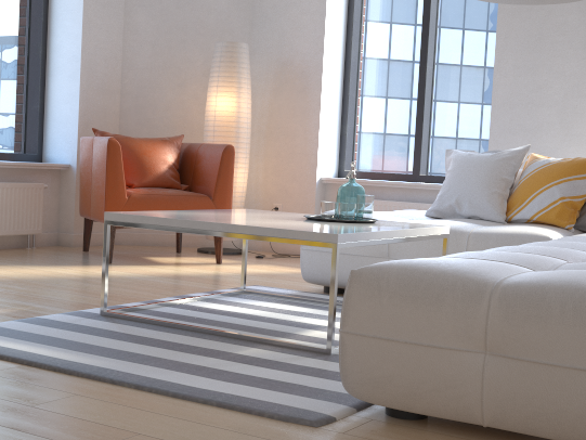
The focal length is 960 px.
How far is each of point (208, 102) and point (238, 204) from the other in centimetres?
78

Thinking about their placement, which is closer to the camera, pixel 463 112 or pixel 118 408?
pixel 118 408

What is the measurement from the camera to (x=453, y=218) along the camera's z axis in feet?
17.9

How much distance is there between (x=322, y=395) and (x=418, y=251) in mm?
2106

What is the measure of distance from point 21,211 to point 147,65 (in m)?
1.56

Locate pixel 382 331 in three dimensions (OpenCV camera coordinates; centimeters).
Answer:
(24, 30, 257)

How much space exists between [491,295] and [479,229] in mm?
2362

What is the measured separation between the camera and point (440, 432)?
2542mm

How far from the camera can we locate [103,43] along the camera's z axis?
704cm

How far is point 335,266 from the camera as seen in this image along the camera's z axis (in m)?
3.42

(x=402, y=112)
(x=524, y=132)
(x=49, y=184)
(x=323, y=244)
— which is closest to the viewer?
(x=323, y=244)

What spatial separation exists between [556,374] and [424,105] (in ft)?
16.2

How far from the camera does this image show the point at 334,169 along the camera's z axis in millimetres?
7444

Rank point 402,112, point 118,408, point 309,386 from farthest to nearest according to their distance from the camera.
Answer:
point 402,112, point 309,386, point 118,408

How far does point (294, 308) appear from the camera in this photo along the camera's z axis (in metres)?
4.50

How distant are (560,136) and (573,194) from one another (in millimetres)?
1327

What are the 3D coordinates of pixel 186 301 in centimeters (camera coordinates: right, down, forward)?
(-50, 38, 448)

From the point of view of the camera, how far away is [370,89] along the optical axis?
7486mm

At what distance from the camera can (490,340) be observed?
2434mm

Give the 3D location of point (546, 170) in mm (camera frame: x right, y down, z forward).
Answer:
(1350, -263, 5196)

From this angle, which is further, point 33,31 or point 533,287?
point 33,31

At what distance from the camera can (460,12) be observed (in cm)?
711

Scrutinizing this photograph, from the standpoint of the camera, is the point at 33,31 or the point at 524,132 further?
the point at 33,31
